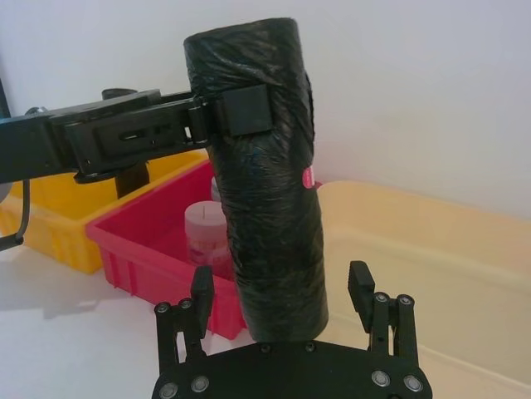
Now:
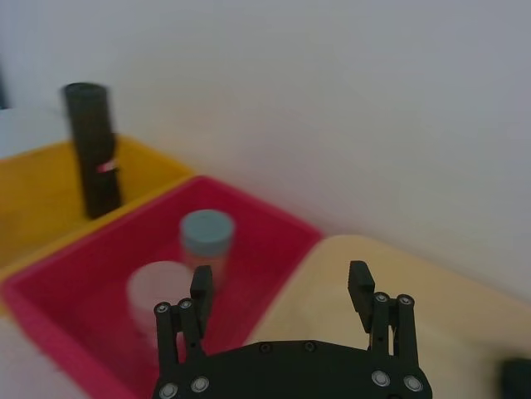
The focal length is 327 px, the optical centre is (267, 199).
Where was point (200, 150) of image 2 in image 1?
hidden
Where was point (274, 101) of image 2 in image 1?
hidden
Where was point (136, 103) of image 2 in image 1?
hidden
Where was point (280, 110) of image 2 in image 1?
hidden
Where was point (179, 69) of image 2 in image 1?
hidden
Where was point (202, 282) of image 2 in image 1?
on the gripper
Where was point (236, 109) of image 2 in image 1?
hidden
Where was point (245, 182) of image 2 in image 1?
hidden
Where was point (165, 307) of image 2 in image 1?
on the gripper
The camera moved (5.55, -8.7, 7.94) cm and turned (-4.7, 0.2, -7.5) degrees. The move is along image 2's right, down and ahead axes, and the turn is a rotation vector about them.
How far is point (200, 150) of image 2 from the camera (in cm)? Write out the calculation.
In image 1: hidden, so can't triangulate
Estimated depth: about 52.3 cm
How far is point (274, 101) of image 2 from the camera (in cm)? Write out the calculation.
In image 1: hidden, so can't triangulate
Estimated depth: about 42.4 cm
